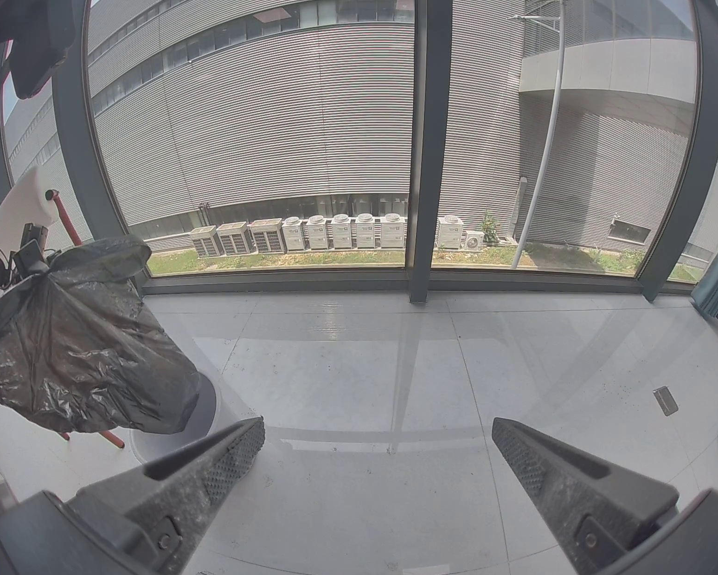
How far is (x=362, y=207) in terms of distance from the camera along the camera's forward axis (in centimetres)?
91.2

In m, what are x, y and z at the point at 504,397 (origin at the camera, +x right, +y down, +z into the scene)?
(0.419, 0.314, 0.577)

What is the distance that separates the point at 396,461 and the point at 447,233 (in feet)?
2.758

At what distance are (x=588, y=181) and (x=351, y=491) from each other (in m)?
1.407

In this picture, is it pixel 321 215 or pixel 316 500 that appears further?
pixel 321 215

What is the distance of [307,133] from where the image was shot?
0.761 meters

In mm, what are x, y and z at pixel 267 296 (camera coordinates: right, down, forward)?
(-404, 35, 1031)

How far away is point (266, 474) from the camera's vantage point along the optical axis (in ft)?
1.545

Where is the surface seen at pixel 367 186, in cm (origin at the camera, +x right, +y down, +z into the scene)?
(2.8, -37.6, 86.3)

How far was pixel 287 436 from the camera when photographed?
21.72 inches

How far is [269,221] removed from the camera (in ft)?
3.162

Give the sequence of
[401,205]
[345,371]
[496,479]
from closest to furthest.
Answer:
[496,479] < [345,371] < [401,205]

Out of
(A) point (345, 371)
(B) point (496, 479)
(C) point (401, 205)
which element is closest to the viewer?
(B) point (496, 479)

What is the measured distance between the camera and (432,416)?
1.854ft

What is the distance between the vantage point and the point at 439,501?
39.4 centimetres

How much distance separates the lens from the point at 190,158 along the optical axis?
2.637ft

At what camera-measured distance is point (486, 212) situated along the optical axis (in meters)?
0.877

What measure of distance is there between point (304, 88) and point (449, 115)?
0.488 m

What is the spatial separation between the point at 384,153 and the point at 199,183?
0.748 m

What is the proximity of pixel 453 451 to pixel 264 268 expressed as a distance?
1.033 m

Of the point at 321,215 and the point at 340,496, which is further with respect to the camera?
the point at 321,215

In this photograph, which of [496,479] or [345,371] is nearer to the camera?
[496,479]

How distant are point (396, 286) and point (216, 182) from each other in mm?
855
